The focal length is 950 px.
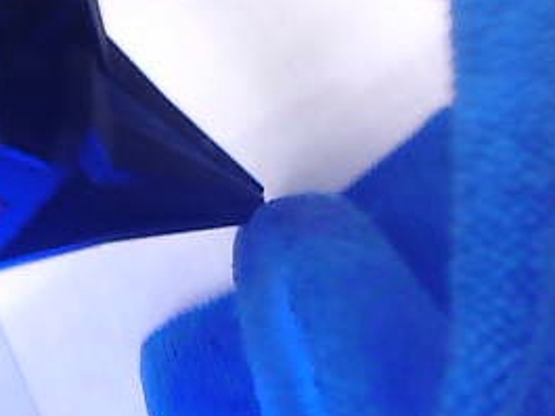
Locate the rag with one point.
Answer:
[518,320]

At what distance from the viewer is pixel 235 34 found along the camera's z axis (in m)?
0.298

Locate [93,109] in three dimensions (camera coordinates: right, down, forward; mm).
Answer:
(-36, -19, 186)

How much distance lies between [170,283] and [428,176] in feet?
0.279

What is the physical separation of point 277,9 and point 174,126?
0.090 meters

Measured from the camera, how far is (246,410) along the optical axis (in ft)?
0.845

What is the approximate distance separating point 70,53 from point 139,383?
0.134m

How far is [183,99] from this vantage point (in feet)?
0.984

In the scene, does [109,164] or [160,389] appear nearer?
[109,164]

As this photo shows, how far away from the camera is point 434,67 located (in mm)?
282

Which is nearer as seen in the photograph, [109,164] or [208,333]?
[109,164]

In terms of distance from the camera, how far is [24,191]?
17.7cm

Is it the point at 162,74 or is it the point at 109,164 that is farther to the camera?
the point at 162,74

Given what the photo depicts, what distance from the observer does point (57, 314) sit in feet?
0.996

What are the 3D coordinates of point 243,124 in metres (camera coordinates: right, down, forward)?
(-0.010, -0.026, 0.294)

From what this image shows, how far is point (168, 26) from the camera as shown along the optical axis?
0.995 ft

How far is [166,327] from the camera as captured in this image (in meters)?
0.283

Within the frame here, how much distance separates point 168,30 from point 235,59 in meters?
0.025
